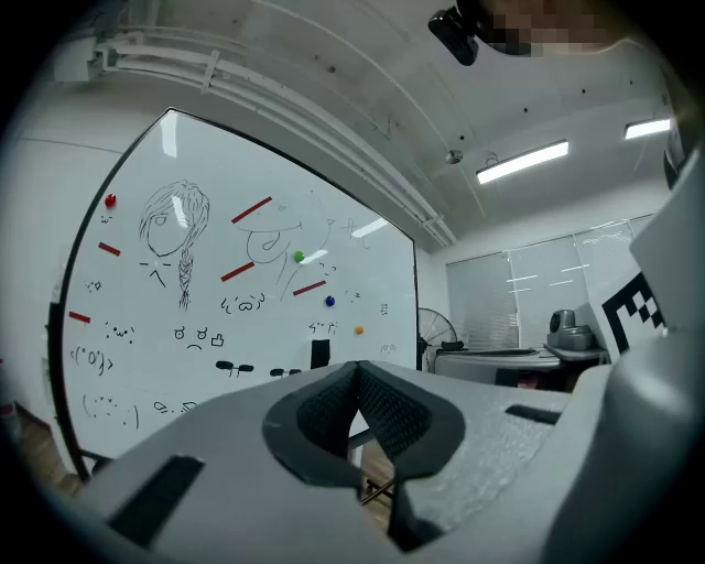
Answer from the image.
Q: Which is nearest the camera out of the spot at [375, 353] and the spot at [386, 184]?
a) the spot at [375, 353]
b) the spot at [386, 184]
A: a
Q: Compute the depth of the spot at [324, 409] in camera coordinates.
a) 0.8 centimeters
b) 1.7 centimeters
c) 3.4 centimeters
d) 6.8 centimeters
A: d
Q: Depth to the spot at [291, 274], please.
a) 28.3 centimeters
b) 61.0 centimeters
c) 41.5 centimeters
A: c
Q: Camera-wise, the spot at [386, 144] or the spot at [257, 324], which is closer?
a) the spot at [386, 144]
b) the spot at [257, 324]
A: b
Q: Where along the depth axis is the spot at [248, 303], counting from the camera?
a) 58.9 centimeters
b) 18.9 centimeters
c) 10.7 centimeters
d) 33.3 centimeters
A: d
